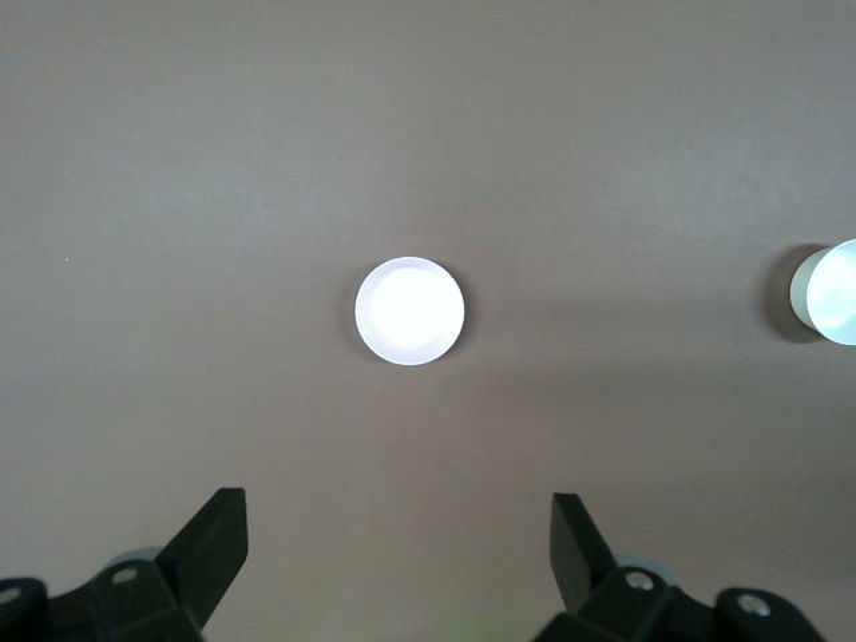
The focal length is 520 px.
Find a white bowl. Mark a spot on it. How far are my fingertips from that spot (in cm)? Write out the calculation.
Where the fingertips would meet: at (399, 522), depth ≈ 16.4 cm
White bowl: at (836, 293), depth ≈ 57.7 cm
Forward = object depth - fingertip depth = 57.7 - 16.4 = 41.3 cm
Right of the fingertips ≈ 46.5 cm
Down from the fingertips ≈ -10.0 cm
Distance = √(forward² + right² + down²) = √(41.3² + 46.5² + (-10.0)²) = 63.0 cm
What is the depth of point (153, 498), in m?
0.640
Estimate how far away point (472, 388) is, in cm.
62.4
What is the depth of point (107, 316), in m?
0.609
